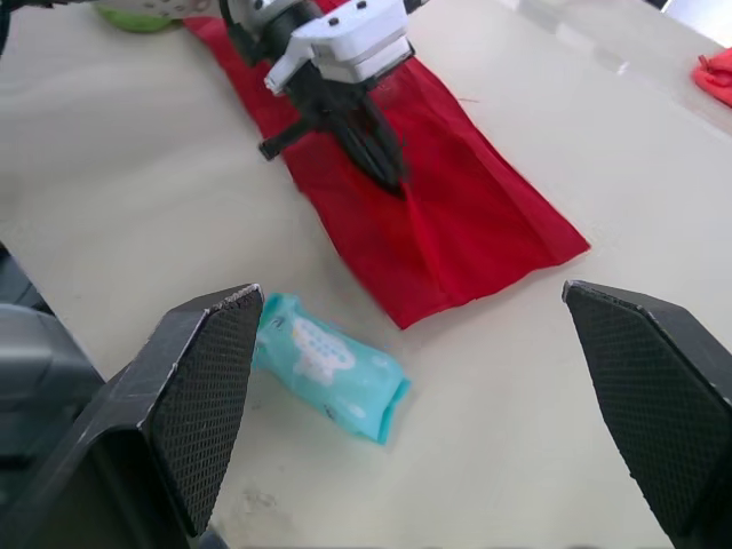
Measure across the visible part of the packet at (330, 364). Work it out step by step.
Real size: about 4.1 cm
Endpoints: (307, 402), (347, 337)
Size in the image = sqrt((347 - 307)^2 + (402 - 337)^2) = 76 px
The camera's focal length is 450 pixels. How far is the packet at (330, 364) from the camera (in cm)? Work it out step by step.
Depth = focal length * real size / size in the image = 450 * 4.1 / 76 = 24.3 cm
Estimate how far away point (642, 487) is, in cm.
7.5
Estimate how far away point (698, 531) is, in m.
0.06
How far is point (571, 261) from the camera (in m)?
0.34
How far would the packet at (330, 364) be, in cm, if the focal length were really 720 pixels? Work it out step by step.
Depth = focal length * real size / size in the image = 720 * 4.1 / 76 = 38.8 cm
